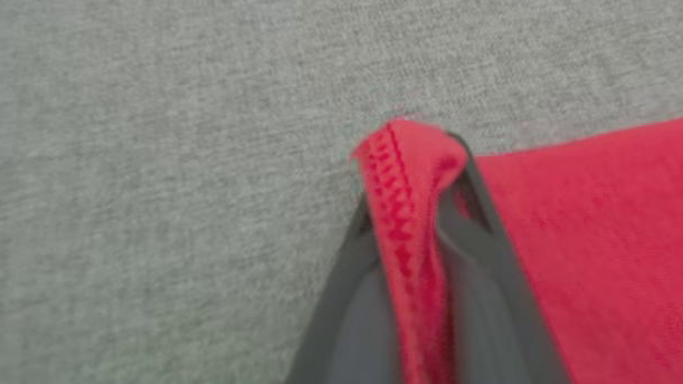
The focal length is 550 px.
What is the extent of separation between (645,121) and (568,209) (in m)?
0.028

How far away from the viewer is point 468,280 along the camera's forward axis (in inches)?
2.94

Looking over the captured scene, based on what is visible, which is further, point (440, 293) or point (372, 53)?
point (372, 53)

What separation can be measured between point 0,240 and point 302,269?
0.059m

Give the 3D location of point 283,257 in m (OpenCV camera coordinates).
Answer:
(-0.010, 0.012, 0.108)

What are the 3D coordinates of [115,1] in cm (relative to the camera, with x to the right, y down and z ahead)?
(-5.6, -4.8, 14.4)

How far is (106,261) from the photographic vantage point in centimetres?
11.3

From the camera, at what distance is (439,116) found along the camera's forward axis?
115 mm

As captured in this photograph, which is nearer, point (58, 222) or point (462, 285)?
point (462, 285)

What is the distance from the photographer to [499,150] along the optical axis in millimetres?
110

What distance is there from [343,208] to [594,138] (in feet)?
0.175

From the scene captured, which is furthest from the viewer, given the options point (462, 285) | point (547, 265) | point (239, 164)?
point (239, 164)

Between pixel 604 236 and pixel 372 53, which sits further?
pixel 372 53

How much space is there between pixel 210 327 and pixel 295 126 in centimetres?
4.2

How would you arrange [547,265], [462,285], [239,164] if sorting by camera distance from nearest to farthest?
[462,285] < [547,265] < [239,164]

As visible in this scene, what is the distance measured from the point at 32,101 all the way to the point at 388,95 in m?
0.079

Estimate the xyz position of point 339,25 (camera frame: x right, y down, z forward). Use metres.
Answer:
(-0.001, -0.040, 0.130)

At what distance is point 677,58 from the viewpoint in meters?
0.112

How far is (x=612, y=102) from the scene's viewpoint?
11.0 centimetres

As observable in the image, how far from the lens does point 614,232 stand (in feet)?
0.324

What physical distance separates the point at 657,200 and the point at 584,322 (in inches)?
1.16

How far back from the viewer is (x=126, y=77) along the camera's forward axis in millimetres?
132

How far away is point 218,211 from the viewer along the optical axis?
0.114 metres
